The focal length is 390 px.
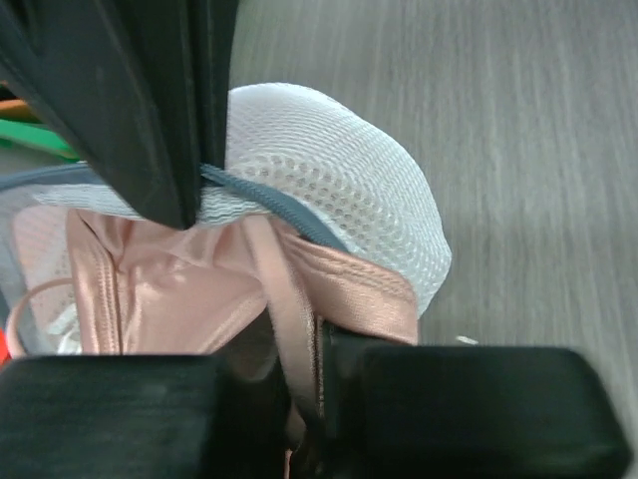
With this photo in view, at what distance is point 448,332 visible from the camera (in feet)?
0.599

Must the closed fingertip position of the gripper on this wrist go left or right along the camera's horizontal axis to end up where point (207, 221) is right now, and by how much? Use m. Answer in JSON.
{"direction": "left", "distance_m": 0.020}

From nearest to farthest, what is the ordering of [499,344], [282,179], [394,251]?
[282,179] → [394,251] → [499,344]

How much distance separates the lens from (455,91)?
23.0cm

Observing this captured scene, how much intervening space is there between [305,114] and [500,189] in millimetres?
121

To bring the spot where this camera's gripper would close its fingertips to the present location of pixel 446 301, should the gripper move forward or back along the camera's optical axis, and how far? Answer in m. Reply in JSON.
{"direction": "forward", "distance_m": 0.039}

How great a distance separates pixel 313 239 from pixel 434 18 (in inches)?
9.22

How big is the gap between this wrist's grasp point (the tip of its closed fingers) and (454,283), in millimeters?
80

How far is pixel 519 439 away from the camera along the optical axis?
3.0cm

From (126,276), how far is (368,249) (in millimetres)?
95

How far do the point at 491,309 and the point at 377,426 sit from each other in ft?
0.530

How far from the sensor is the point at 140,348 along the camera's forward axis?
0.150 m

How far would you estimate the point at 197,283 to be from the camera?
0.139 m

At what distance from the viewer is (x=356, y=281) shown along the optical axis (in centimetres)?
8.9

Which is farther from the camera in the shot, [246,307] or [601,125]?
[601,125]

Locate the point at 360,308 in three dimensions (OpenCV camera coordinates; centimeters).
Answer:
(0.9, 1.5, 8.7)

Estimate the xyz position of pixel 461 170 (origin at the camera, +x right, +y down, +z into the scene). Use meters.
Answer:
(0.076, -0.039, 0.211)

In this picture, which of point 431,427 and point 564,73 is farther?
point 564,73

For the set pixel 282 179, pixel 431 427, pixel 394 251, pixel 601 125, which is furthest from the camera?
pixel 601 125

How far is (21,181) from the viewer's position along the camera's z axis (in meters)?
0.094

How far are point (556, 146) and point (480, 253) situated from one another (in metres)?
0.069

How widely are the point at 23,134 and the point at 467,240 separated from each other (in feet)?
0.954

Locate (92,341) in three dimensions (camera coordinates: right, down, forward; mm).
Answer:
(-84, 37, 142)

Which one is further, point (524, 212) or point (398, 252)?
point (524, 212)

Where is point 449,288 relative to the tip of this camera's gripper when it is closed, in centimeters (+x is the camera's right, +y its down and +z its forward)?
(6.6, 0.5, 4.1)

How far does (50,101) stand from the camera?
0.218ft

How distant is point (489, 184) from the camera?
0.202 metres
